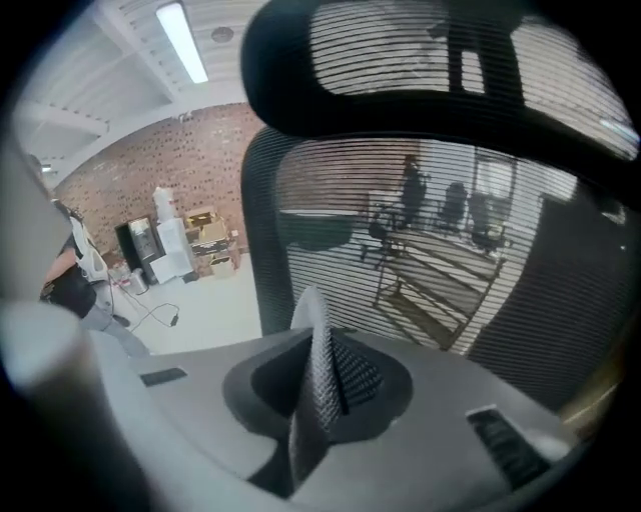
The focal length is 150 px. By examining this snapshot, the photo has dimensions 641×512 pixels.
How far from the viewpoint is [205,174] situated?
173.4 cm

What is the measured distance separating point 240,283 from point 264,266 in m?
1.746

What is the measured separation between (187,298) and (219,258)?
642 mm

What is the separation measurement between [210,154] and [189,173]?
0.413 metres

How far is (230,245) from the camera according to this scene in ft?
6.280

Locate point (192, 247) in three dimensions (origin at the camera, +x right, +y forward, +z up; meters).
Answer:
(-1.695, 1.654, 0.085)

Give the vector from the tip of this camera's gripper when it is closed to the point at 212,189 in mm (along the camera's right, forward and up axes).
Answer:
(-1584, 1749, 1003)

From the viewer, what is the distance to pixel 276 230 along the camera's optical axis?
6.38 inches

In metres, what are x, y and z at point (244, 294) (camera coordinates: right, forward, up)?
(-0.800, 1.466, -0.428)

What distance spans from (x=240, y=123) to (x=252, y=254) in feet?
8.607

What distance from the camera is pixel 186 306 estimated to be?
1.275 metres

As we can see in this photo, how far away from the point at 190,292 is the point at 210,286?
0.275 m

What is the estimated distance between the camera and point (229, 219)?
211.6 centimetres

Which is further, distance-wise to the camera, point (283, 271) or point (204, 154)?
point (204, 154)

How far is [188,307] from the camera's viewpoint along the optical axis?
1.267m

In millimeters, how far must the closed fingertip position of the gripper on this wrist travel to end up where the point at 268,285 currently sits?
92

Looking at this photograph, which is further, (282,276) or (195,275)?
(195,275)

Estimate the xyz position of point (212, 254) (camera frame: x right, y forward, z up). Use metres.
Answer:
(-1.419, 1.744, -0.008)

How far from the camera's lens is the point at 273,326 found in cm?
18.9

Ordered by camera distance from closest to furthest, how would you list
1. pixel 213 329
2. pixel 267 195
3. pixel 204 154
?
pixel 267 195
pixel 213 329
pixel 204 154

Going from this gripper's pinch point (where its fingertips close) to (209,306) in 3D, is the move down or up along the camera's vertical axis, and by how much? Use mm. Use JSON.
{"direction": "down", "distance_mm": 485}

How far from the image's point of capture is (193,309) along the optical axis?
125.0 centimetres

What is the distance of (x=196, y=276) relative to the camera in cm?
175.0

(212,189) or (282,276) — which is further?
(212,189)

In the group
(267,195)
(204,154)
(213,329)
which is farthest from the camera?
(204,154)

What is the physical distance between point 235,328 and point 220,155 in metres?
2.259
